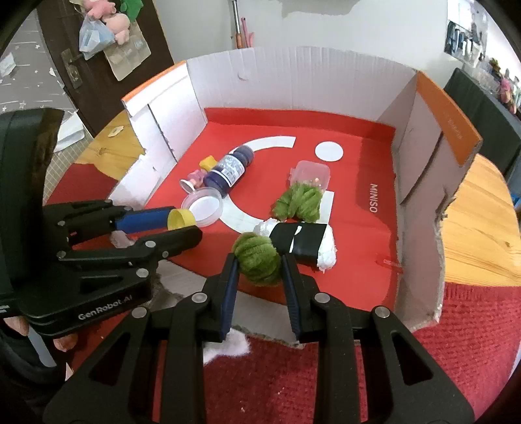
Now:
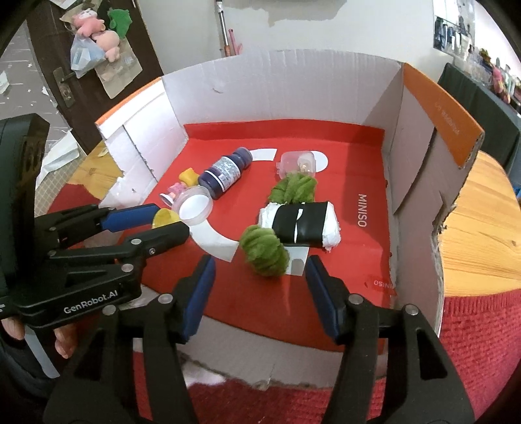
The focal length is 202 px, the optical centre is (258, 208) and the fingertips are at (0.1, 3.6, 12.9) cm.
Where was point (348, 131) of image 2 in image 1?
[362, 126]
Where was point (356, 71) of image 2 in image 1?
[374, 74]
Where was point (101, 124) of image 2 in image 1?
[127, 102]
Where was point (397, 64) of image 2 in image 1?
[412, 71]
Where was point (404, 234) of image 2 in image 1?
[409, 221]
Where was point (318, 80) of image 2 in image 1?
[339, 77]
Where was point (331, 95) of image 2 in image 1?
[350, 92]
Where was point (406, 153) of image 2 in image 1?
[414, 151]
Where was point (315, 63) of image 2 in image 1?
[338, 62]
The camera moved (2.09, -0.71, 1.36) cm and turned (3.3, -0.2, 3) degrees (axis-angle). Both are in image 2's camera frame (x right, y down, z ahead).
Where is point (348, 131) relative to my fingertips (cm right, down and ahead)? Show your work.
Same point in image 1: (362, 126)
Lens distortion: too large to triangulate
Estimated depth ≈ 19.0 cm
Right of the camera ≈ 9.6 cm
Down from the camera ≈ -8.3 cm
From the fingertips = (right, down, depth) - fingertips = (9.6, -8.3, 19.0) - (0.1, 3.6, 12.9) = (9.5, -11.9, 6.1) cm
Between the fingers? no
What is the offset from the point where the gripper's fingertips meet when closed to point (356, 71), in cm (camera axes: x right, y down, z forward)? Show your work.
Same point in image 1: (374, 74)
Lens distortion: too large to triangulate
Estimated depth ≈ 13.8 cm
Right of the camera ≈ 9.0 cm
Down from the camera ≈ -12.7 cm
From the fingertips = (right, down, depth) - fingertips = (9.0, -12.7, 13.8) - (0.1, 3.6, 12.9) = (8.9, -16.3, 0.9) cm
Between the fingers? no
